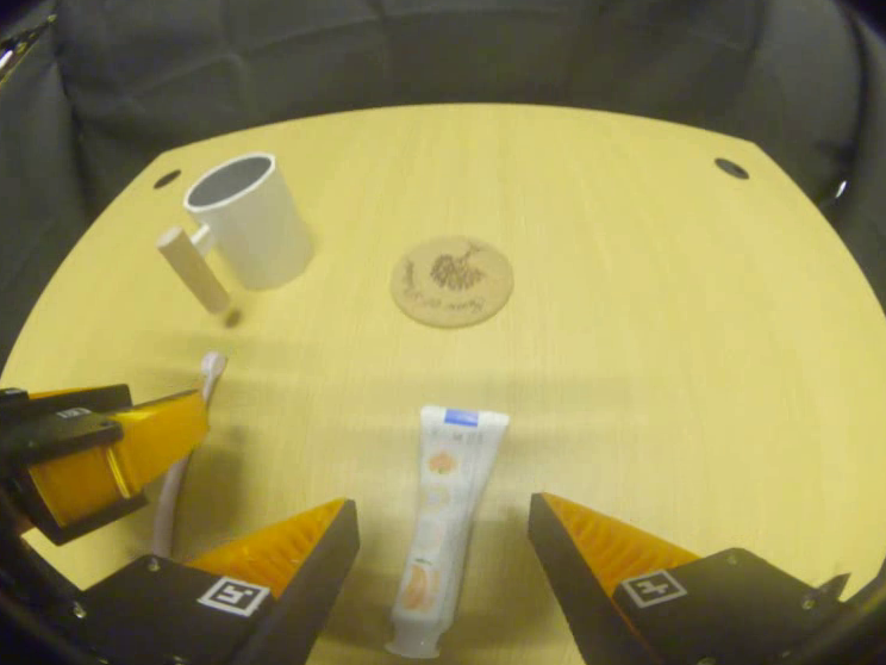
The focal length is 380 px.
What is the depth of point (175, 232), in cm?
18.7
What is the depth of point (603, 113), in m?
0.477
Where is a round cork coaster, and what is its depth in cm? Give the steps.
Location: (453, 274)
Edge pixels: (391, 281), (512, 281)
Size in the image = 512 − 391 = 121 px
Actual size ≈ 9.5 cm
Depth = focal length × actual size / size in the image = 380 × 9.5 / 121 = 29.8 cm
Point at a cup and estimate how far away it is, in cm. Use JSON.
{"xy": [241, 205], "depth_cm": 22.1}
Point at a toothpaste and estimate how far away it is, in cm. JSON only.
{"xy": [463, 432], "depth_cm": 21.1}
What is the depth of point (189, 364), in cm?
26.4
